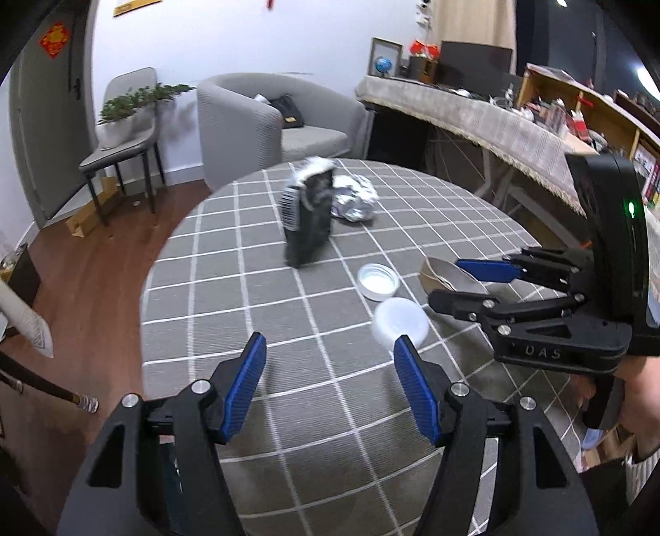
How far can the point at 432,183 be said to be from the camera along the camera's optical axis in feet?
1.22

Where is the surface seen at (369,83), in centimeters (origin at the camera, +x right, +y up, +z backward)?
(26.1, 119.9, -125.4)

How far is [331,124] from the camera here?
1.15 m

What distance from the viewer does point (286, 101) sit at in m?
1.11

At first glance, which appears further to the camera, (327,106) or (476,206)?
(327,106)

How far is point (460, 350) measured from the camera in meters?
0.16

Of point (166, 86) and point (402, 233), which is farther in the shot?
point (166, 86)

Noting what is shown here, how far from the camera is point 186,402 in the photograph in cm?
6.4

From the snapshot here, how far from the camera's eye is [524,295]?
20.6cm

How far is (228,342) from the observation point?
0.478 ft

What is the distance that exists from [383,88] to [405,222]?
1375 millimetres

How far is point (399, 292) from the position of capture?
0.631ft

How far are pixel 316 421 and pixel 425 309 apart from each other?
0.375 ft

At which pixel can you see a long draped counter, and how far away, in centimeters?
(495, 120), 64.9 centimeters

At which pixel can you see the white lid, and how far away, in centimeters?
(398,320), 15.9 centimeters

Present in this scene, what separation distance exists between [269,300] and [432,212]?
0.23m

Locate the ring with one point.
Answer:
(433,268)

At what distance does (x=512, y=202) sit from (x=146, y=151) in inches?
67.52

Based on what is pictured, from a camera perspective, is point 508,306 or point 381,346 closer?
point 508,306

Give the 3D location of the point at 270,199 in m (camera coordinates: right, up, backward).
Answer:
(-0.064, 0.082, -0.271)
